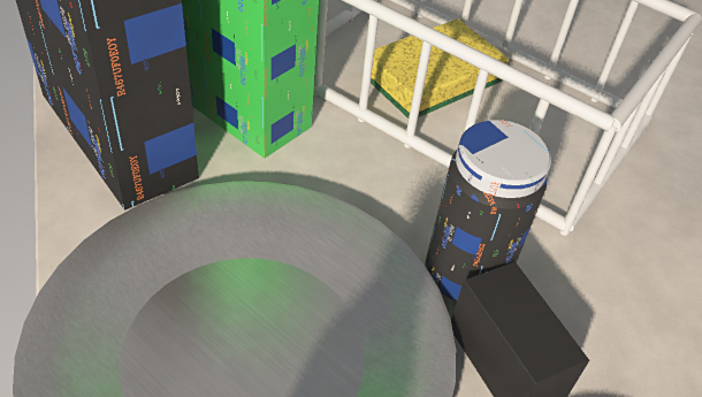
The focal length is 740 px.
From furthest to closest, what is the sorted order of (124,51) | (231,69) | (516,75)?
(231,69) → (516,75) → (124,51)

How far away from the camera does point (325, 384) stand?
1.536 ft

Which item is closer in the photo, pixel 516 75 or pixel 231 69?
pixel 516 75

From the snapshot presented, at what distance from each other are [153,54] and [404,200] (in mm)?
221

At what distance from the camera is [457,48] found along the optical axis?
0.53m

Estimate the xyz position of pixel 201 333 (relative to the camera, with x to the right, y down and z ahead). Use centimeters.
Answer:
(-9.7, 8.8, 48.6)

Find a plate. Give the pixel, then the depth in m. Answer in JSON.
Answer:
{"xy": [237, 338], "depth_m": 0.486}

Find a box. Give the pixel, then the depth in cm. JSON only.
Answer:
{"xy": [108, 45], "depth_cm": 45.4}

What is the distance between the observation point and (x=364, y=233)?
21.04 inches

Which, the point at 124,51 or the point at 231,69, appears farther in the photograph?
the point at 231,69

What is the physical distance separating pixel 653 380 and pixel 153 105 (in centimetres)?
38.4

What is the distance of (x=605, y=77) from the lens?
0.67 metres

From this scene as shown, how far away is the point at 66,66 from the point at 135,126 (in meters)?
0.07

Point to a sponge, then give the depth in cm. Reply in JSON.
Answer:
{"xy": [441, 75], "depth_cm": 65.5}

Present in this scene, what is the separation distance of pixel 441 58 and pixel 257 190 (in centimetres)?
22.9

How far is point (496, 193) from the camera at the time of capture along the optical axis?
43.8 cm

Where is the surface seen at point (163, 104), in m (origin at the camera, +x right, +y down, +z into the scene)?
(-0.128, -0.065, 0.512)

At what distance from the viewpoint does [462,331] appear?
0.49 metres

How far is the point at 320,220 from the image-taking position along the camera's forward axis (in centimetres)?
54.3

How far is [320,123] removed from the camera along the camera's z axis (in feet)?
2.10

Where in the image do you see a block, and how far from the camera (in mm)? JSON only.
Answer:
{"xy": [516, 343], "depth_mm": 440}
